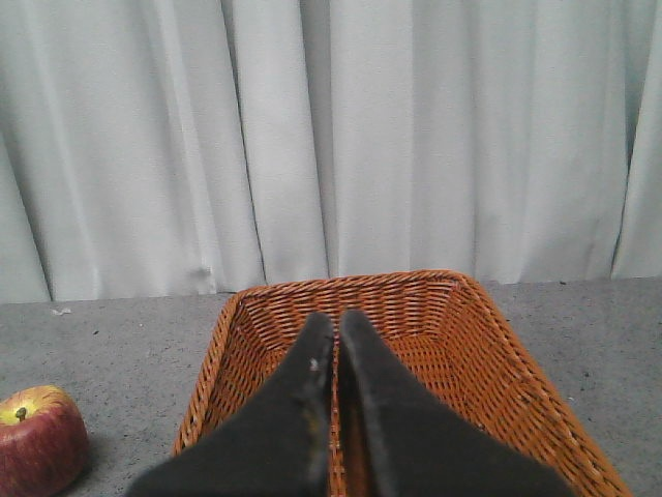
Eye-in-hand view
Locate the red apple and estimate the distance from the camera (millimeters).
Answer:
x=36, y=434, 338 mm
Find the brown basket and give the pixel.
Answer:
x=414, y=310
Depth reading at pixel x=80, y=235?
Answer:
654 mm.
Depth estimate for pixel x=441, y=301, please.
Answer:
505 mm.
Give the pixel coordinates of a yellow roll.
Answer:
This image doesn't seem to have a yellow roll in it.
